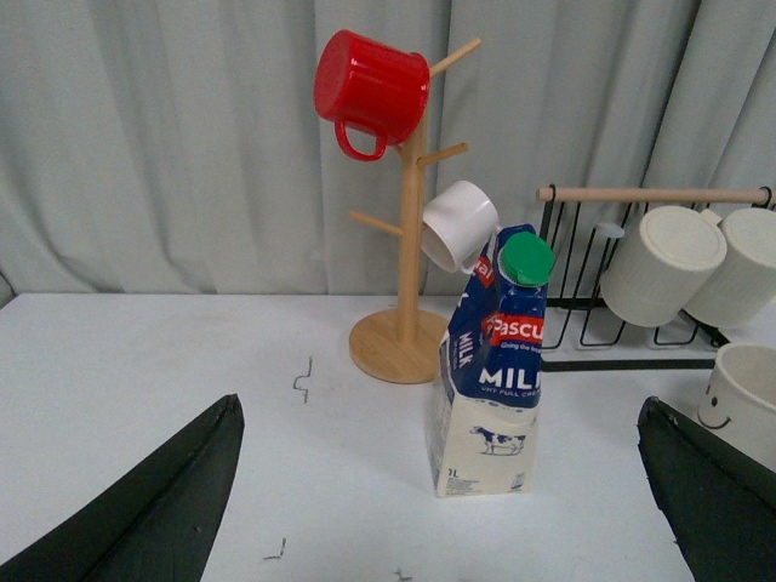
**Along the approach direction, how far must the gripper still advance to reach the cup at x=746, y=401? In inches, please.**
7.6 inches

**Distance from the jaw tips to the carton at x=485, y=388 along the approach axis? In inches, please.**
6.2 inches

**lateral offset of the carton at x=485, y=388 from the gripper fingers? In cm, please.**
5.2 centimetres to the right

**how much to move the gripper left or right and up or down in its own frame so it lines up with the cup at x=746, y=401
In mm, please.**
258 millimetres to the right, 175 millimetres down

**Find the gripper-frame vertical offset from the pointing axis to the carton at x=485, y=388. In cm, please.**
13.1 centimetres down

